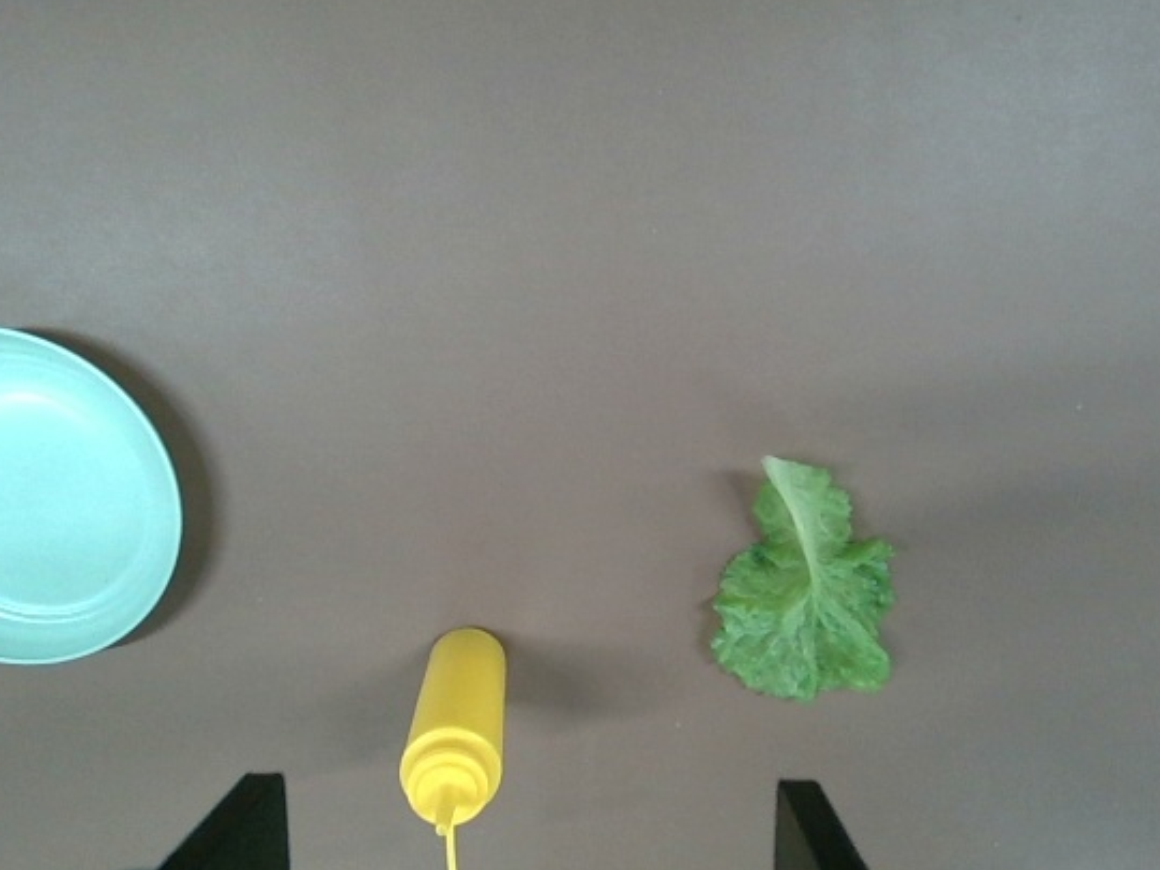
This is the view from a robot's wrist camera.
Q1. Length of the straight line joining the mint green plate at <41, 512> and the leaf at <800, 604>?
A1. 17.9 in

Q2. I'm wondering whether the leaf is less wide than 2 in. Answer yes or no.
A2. no

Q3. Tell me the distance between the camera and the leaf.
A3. 19.5 in

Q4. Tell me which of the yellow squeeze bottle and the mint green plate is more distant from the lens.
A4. the mint green plate

